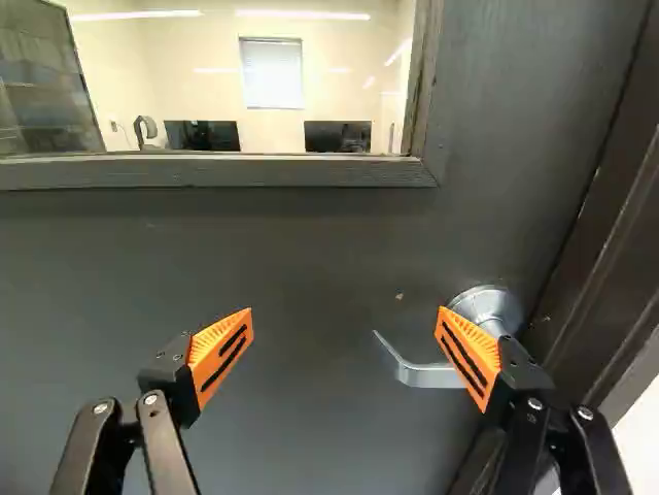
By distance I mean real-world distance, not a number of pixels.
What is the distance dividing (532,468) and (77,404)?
44.9 cm

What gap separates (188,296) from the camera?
23.5 cm

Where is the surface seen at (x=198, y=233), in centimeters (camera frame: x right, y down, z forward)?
(-12.1, -2.3, 21.1)

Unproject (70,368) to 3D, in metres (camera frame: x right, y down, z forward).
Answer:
(-0.296, 0.120, 0.261)

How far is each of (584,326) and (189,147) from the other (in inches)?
14.74

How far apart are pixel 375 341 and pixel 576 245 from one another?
0.21 meters

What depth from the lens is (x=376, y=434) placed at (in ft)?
1.12

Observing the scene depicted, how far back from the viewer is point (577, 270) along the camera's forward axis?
215mm

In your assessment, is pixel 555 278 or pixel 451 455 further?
pixel 451 455

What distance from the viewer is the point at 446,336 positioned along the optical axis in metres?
0.17

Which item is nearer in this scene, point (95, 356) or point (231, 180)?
point (231, 180)

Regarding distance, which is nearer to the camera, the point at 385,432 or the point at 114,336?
the point at 114,336

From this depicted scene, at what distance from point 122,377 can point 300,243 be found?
0.26 metres

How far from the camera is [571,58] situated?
0.556 feet

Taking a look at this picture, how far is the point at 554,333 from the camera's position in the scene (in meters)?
0.24

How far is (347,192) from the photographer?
0.669 feet

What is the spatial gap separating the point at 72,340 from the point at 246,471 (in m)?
0.29

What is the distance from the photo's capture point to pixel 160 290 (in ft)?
0.76

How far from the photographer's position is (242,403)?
0.972ft

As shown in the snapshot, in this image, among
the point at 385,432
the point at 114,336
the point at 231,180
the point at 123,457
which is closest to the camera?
the point at 123,457

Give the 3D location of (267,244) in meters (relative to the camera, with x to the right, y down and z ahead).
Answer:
(-0.064, -0.013, 0.219)

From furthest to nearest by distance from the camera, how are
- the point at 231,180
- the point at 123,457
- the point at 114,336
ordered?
the point at 114,336
the point at 231,180
the point at 123,457

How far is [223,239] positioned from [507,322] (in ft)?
0.96
